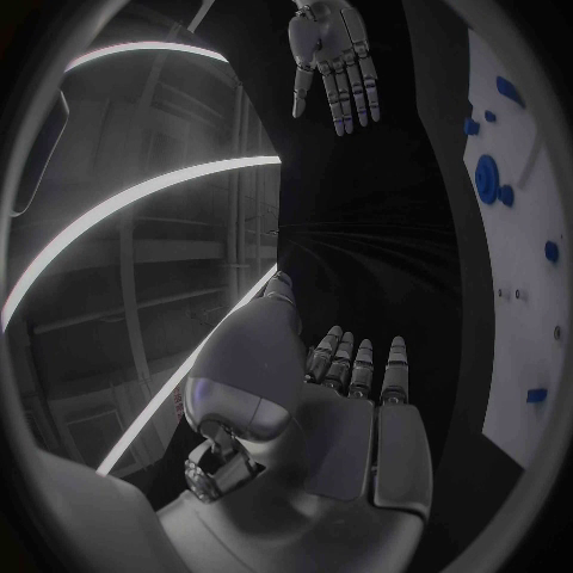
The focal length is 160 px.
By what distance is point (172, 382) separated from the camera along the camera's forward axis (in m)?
1.079

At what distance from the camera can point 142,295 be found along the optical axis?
59.50 inches
